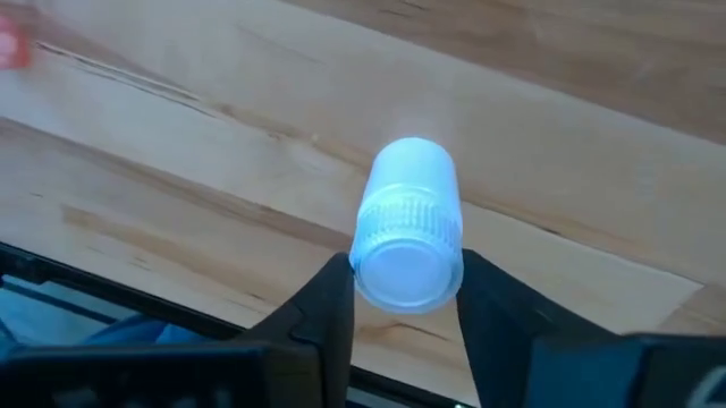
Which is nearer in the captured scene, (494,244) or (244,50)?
(244,50)

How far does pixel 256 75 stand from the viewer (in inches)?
5.69

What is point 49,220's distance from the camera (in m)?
0.21

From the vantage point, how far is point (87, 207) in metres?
0.20

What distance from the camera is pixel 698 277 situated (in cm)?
15.2

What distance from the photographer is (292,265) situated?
0.636ft

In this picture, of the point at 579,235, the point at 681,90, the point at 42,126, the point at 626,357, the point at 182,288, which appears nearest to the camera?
the point at 626,357

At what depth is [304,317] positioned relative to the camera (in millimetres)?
66

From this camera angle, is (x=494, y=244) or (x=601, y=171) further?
(x=494, y=244)

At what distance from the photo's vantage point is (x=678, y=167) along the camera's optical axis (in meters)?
0.13

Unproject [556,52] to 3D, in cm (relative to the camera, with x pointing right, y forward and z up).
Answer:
(6.2, 12.1, 5.0)

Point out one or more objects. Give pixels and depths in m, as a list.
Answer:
- pale white-blue bottle (410, 215): 0.097 m

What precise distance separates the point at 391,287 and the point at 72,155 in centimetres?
18.6

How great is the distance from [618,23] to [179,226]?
0.21m

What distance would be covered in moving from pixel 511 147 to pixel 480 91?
25 mm

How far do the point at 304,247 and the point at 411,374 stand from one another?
0.11 meters

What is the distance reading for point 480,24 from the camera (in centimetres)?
12.1

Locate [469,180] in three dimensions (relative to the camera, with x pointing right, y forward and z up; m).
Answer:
(0.040, 0.150, 0.010)
